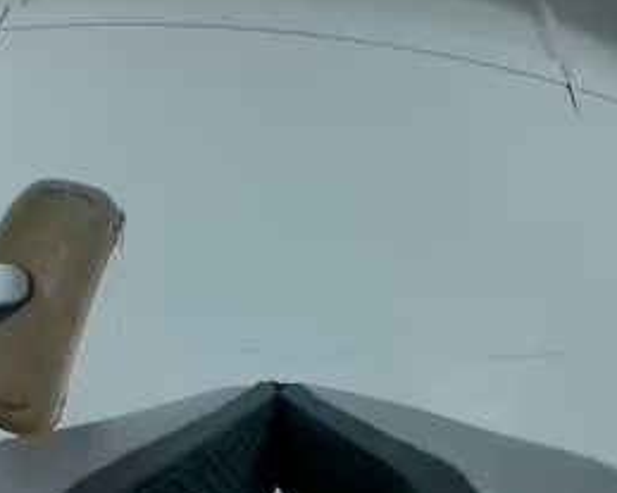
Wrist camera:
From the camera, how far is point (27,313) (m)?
The camera is 0.184 m from point (27,313).
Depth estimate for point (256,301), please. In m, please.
Depth: 0.942 m.
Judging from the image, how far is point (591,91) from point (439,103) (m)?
~0.814 m
